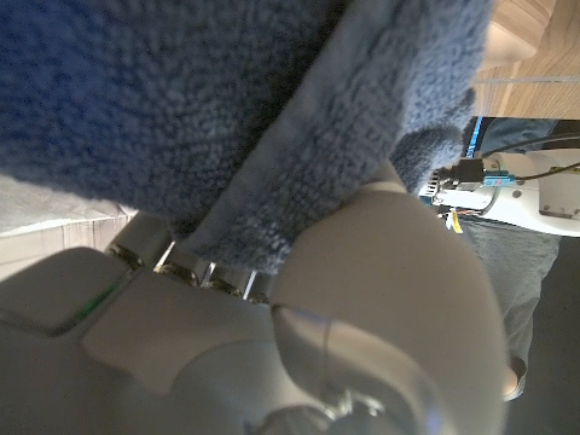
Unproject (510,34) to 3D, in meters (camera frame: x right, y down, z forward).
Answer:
(0.208, -0.161, 0.284)

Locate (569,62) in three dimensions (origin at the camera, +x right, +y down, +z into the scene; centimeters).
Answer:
(38.3, -19.8, 41.9)

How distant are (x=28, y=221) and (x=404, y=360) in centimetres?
52.8

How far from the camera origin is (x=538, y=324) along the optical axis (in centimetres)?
131.3

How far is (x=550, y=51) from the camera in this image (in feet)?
1.317

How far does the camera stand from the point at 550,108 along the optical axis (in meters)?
0.585

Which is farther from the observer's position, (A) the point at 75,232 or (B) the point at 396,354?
(A) the point at 75,232

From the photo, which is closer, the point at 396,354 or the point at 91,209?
the point at 396,354

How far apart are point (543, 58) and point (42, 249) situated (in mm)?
790

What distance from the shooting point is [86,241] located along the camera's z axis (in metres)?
0.453

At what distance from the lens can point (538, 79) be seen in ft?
1.575

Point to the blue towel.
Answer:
[154,109]

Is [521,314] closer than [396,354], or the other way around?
[396,354]

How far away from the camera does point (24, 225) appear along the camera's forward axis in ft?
1.205

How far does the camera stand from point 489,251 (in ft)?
4.030

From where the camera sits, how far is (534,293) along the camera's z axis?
1130 millimetres

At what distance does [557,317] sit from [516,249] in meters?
0.454

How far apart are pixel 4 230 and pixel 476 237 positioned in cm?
155.5
